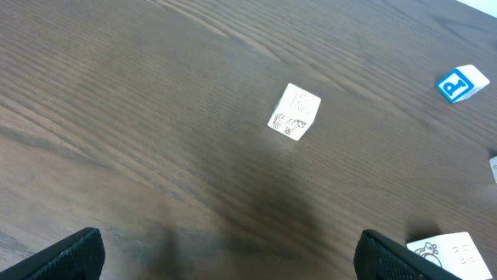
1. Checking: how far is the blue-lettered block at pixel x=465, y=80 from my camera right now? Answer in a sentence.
That's 0.299 metres.
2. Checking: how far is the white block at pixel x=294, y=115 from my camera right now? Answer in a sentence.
That's 0.217 metres.
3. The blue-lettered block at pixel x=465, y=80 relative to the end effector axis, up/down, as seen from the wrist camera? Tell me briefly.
0.005 metres up.
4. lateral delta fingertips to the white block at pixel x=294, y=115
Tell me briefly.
Around 0.053 metres right.
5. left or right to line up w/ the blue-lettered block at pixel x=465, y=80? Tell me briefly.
Right, no doubt.
